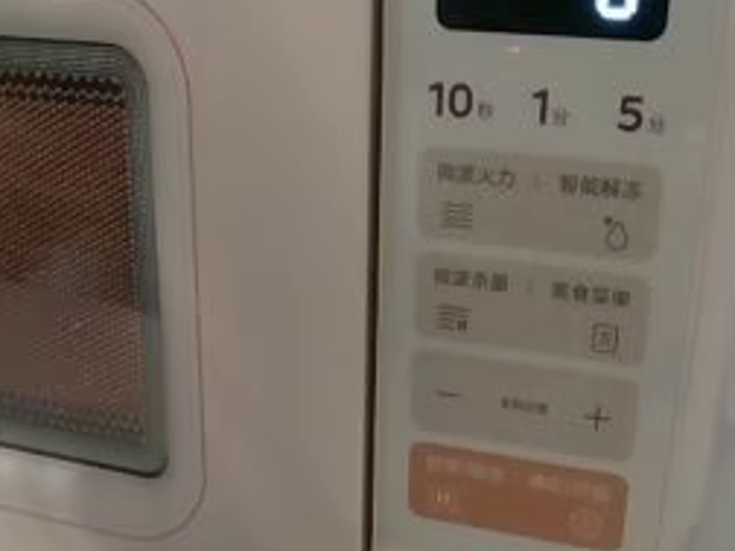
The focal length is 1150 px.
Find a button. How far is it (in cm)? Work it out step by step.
Pixel: (564, 412)
Edge pixels: (413, 389), (633, 421)
Span in the image = sqrt((633 - 413)**2 + (421 - 389)**2) = 222 px
True span ~ 5.8 cm
Depth = focal length * true span / span in the image = 1150 * 5.8 / 222 = 30.0 cm
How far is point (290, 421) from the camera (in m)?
0.33
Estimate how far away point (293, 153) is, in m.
0.29
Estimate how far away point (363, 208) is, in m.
0.29
